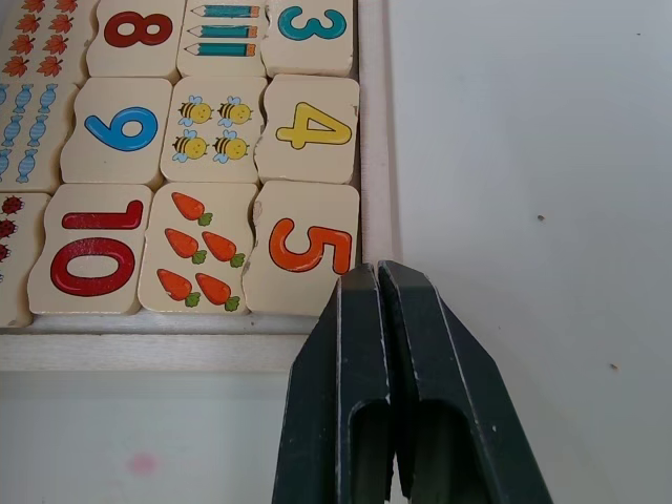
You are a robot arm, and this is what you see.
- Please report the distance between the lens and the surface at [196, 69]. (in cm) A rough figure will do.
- 12 cm
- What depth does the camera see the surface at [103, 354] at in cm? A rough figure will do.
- 10 cm
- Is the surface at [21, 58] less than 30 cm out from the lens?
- yes
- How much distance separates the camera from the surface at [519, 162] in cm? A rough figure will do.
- 12 cm
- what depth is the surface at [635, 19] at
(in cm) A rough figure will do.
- 13 cm
